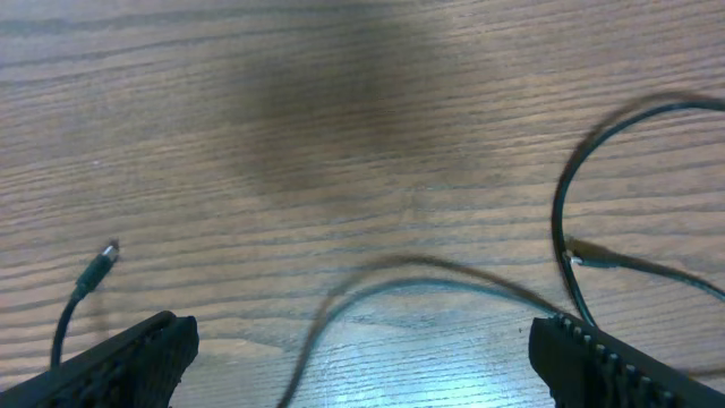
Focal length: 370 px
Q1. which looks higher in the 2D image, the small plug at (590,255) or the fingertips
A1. In the 2D image, the small plug at (590,255) appears higher than the fingertips.

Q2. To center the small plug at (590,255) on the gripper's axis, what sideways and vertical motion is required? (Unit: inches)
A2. Move 5.2 inches right and 1.9 inches down.

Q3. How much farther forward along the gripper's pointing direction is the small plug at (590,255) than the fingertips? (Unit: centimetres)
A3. 10.9 centimetres along the approach axis.

